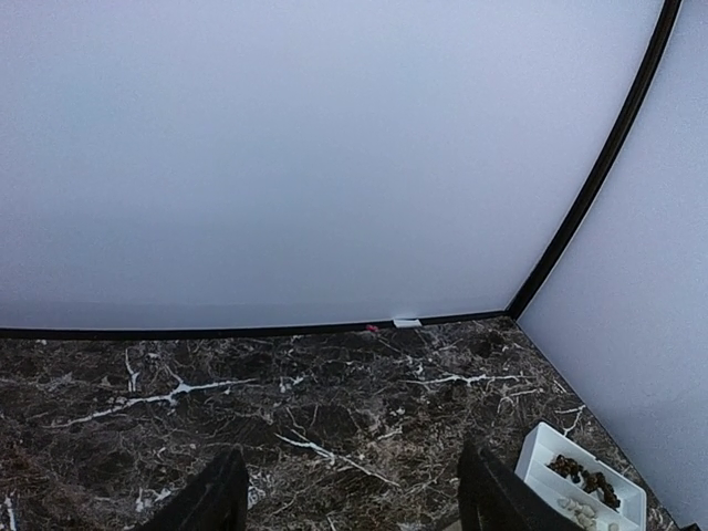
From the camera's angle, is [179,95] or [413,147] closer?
[179,95]

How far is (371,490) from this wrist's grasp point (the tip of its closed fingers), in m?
0.39

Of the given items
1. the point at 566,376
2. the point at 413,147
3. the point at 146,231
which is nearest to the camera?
the point at 146,231

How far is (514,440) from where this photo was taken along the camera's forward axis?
0.54 metres

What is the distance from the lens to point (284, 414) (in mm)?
468

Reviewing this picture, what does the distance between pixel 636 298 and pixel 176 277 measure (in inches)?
34.64

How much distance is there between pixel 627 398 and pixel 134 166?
0.99m

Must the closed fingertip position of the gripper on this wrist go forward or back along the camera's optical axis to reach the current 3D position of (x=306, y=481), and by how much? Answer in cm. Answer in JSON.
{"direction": "forward", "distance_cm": 30.4}

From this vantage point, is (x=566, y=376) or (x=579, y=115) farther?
(x=566, y=376)

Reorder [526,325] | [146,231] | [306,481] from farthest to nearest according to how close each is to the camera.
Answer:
[526,325]
[146,231]
[306,481]

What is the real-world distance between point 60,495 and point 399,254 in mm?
600

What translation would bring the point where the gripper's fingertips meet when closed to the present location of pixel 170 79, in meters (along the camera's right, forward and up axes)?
(-0.185, 0.246, 0.252)

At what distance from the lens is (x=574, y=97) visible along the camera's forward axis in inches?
22.73

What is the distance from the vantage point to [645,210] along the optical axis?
2.085 ft

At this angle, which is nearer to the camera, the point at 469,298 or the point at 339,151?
the point at 339,151

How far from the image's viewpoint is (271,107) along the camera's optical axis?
407 millimetres

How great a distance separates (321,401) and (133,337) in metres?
0.28

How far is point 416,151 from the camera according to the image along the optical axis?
1.725 ft

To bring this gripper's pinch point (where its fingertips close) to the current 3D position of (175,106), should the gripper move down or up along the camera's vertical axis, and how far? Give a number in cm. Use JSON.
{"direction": "up", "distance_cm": 22.8}

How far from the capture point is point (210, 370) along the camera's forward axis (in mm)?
483

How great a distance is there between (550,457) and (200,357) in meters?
0.58

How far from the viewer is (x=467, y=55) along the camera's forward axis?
45.5 centimetres

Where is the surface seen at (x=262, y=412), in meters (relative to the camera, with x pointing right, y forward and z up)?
(-0.105, 0.459, -0.187)

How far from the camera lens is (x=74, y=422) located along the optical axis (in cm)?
34.0

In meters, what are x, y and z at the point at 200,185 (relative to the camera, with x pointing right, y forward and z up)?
(-0.173, 0.429, 0.099)

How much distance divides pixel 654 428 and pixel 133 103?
106.0 cm

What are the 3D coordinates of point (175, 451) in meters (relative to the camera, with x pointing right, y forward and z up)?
(-0.192, 0.368, -0.210)
